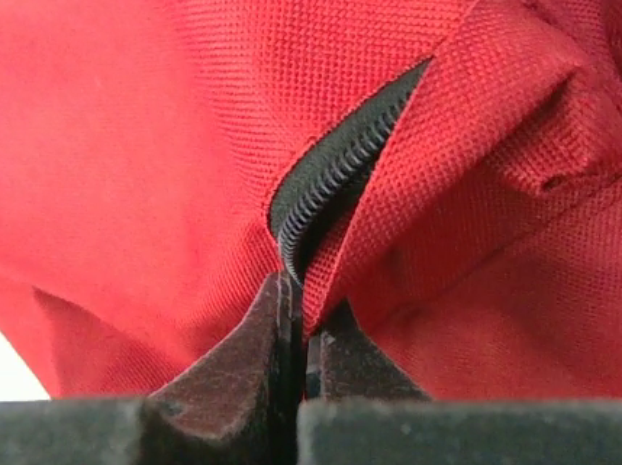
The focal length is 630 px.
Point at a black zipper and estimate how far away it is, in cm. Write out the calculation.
Pixel: (319, 191)
Edges: (278, 249), (399, 77)
Apparent size = sqrt((399 - 278)^2 + (249 - 77)^2) = 210 px
True size: about 4.1 cm
Distance = focal length * true size / apparent size = 630 * 4.1 / 210 = 12.3 cm
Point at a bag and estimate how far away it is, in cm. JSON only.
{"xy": [396, 65], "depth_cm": 11.9}
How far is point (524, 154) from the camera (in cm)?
12.3
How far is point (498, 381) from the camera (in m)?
0.15
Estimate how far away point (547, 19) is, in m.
0.13
